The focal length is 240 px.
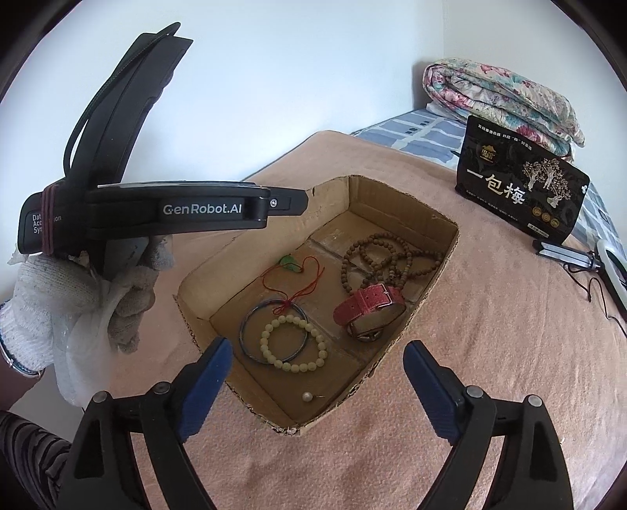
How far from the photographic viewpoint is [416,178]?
39.5 cm

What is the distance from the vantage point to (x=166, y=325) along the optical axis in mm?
250

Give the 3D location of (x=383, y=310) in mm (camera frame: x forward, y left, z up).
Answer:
(225, -66, -37)

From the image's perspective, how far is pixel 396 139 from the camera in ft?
1.82

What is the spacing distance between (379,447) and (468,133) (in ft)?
1.43

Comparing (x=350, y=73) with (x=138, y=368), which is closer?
(x=138, y=368)

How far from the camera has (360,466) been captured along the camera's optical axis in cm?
14.8

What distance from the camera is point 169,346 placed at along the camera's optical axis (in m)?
0.23

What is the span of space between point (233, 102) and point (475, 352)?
51.9 cm

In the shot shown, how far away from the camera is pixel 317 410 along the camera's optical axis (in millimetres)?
179

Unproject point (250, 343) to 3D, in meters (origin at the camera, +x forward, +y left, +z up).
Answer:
(0.223, 0.063, -0.069)

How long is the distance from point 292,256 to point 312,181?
18.4 centimetres

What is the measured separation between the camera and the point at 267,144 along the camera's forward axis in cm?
44.7

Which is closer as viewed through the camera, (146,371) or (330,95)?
(146,371)

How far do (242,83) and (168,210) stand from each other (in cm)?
41.7

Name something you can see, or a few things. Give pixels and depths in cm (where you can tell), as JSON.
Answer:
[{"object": "pearl earring", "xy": [308, 397], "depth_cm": 18.6}, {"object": "pale bead bracelet", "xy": [294, 345]}, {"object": "green jade pendant", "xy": [290, 262], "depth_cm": 28.4}, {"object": "red watch strap", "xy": [368, 304], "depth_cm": 18.0}, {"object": "open cardboard box", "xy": [443, 257]}, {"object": "black printed bag", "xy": [521, 196]}]

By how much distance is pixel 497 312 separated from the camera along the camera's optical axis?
21.7cm

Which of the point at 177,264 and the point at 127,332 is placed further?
the point at 177,264
